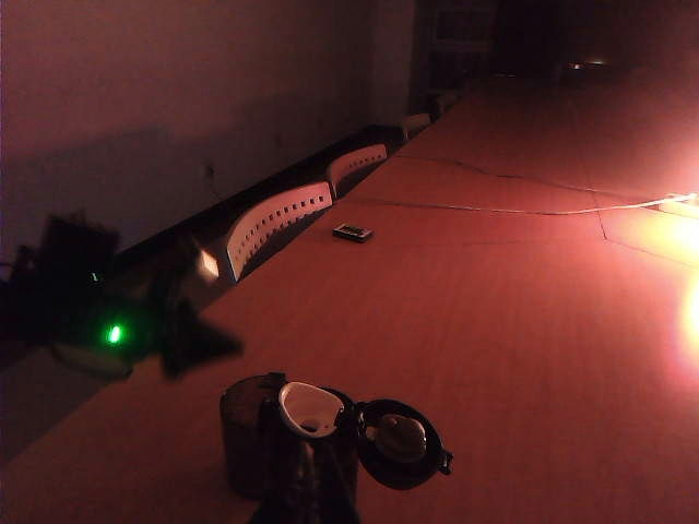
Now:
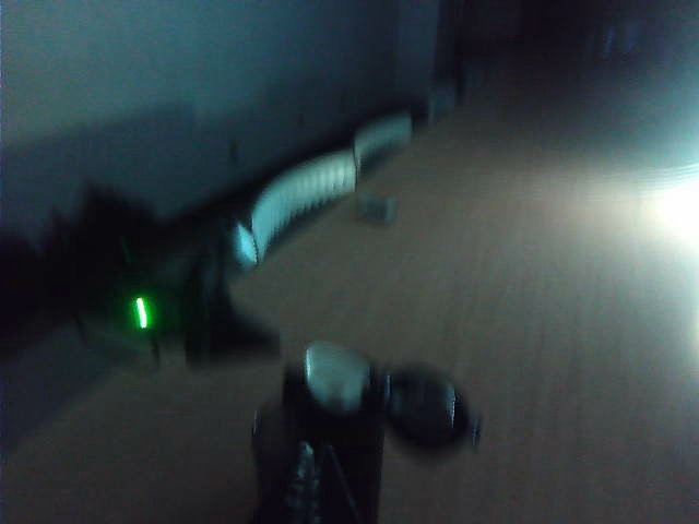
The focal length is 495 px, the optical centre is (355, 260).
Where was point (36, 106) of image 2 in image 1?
[7, 125]
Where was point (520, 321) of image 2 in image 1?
[493, 340]
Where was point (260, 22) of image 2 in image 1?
[237, 45]
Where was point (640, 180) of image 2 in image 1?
[606, 204]
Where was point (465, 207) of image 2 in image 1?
[439, 229]
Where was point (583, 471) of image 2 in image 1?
[556, 487]
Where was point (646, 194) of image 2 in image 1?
[611, 218]
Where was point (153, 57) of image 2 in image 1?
[128, 77]
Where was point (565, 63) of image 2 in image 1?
[533, 92]
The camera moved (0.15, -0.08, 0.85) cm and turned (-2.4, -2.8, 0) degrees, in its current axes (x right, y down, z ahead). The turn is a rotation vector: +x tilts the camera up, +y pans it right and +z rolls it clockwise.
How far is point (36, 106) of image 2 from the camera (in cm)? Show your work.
Same point in image 1: (7, 125)
Lens distortion: small
With the camera's turn undone = (7, 125) rotated by (2.4, 2.8, 0) degrees = (38, 107)
Disparity in x = 38 - 36 = 2 px, too small to triangulate
Depth ~ 199.3 cm
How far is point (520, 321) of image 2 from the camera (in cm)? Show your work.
Same point in image 1: (493, 340)
Lens distortion: small
With the camera's turn undone = (493, 340) rotated by (2.4, 2.8, 0) degrees = (519, 320)
Disparity in x = 519 - 520 = -1 px, too small to triangulate
Depth ~ 73.7 cm
